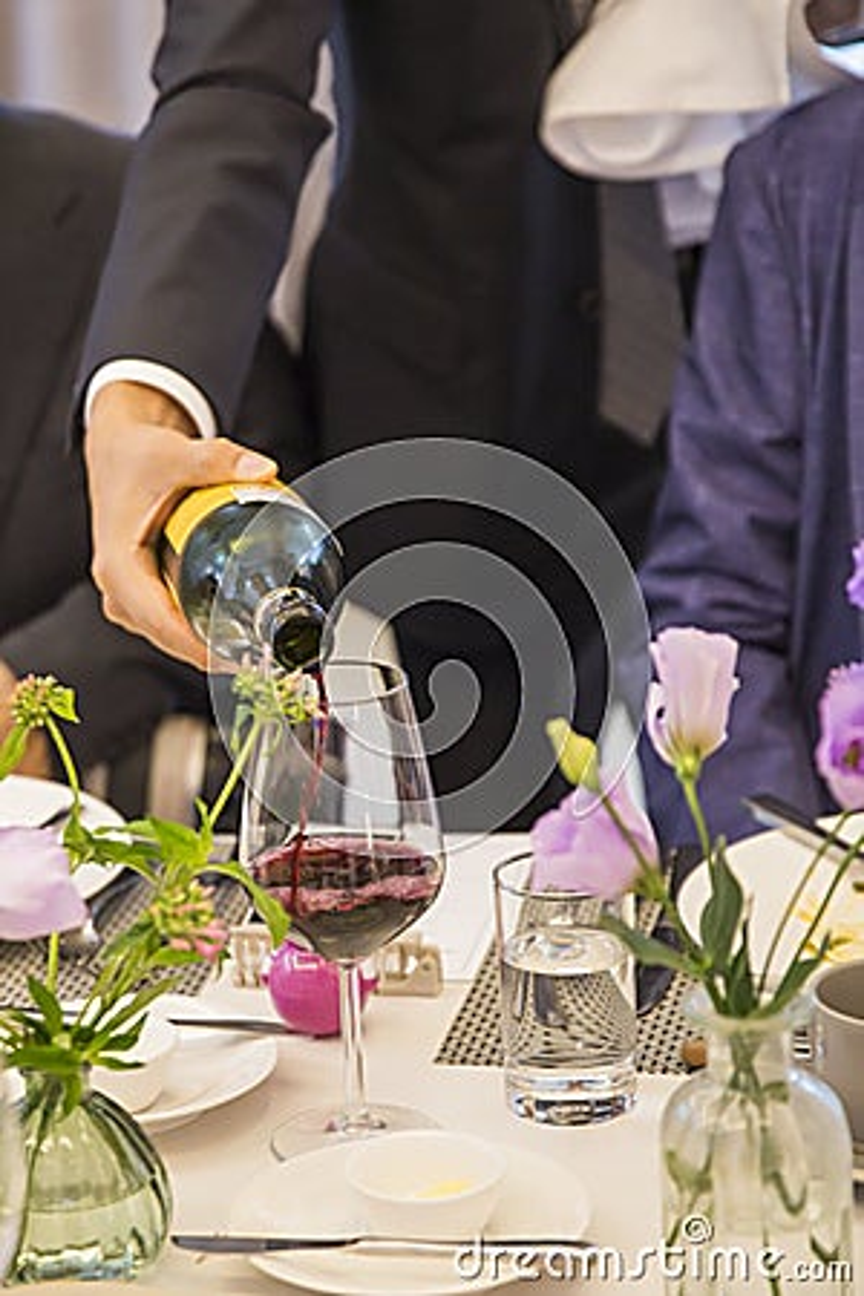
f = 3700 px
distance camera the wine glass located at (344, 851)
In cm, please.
173.3 cm

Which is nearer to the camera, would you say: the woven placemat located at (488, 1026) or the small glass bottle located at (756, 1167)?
the small glass bottle

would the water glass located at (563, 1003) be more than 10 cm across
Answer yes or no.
no

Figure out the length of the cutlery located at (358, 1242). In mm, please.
188 mm

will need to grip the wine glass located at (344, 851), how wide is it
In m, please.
0.095 m

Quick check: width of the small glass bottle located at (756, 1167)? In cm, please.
7.6 cm

